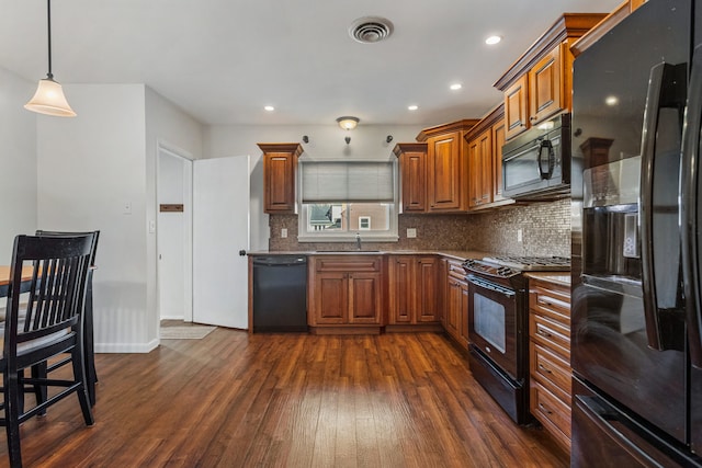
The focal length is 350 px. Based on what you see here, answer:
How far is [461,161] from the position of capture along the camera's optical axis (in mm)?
3812

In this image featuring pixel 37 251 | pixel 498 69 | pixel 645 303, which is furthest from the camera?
pixel 498 69

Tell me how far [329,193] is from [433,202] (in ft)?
4.38

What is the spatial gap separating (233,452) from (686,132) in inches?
84.0

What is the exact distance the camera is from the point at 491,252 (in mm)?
3816

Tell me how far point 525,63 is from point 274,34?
5.67ft

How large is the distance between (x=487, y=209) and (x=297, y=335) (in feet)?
8.02

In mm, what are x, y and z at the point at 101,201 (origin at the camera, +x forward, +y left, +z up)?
(3260, 2342, 309)

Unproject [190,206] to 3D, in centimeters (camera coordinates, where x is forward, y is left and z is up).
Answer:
(425, 197, 34)

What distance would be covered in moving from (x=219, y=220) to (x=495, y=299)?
3.17 metres

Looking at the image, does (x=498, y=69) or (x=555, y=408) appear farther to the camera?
(x=498, y=69)

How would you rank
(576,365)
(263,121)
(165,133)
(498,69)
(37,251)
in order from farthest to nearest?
(263,121) > (165,133) > (498,69) > (37,251) > (576,365)

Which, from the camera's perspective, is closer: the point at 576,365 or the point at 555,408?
the point at 576,365

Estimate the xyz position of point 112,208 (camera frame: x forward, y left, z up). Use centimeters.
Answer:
(326, 224, 24)

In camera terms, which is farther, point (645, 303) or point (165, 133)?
point (165, 133)

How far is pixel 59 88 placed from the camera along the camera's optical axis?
7.08 feet

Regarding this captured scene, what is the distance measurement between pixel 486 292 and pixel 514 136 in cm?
118

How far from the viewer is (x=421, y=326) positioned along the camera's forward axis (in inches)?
153

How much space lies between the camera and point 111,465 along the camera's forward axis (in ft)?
5.52

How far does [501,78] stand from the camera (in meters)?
2.63

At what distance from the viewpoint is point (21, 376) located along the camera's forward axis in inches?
80.8

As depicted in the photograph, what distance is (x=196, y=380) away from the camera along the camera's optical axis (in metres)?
2.64

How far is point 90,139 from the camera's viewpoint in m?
3.26
